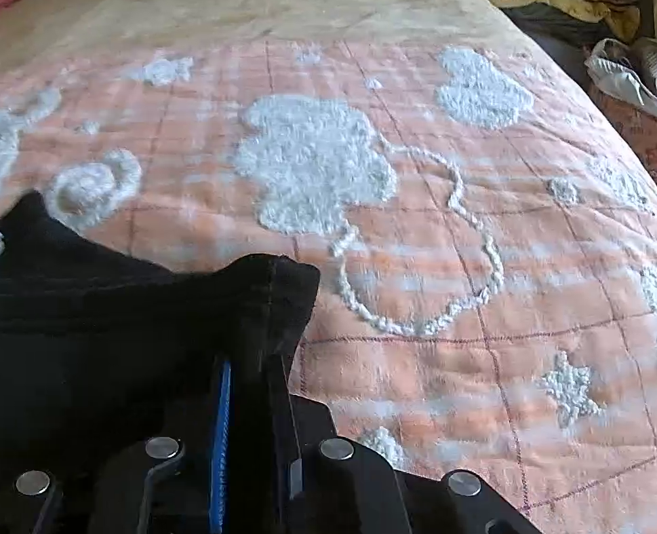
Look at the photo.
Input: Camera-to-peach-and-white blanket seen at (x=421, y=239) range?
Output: 0.201 m
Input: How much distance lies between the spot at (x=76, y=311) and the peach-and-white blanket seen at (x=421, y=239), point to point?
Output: 0.157 m
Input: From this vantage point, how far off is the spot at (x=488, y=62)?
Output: 0.365 m
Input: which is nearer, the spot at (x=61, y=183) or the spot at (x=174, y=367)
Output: the spot at (x=174, y=367)
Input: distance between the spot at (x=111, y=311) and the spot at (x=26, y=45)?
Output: 0.554 m
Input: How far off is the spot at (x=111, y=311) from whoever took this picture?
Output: 0.135 m
